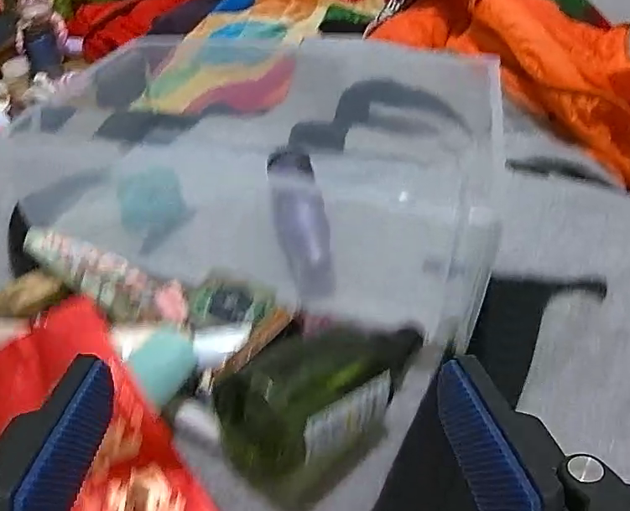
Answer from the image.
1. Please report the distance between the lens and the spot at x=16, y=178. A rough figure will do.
25 cm
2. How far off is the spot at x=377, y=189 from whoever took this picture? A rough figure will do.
31 cm
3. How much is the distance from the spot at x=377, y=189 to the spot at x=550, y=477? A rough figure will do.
25 cm
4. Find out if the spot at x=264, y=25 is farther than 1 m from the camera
no
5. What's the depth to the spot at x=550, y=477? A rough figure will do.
7 cm
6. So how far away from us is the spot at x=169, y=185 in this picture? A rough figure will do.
21 cm
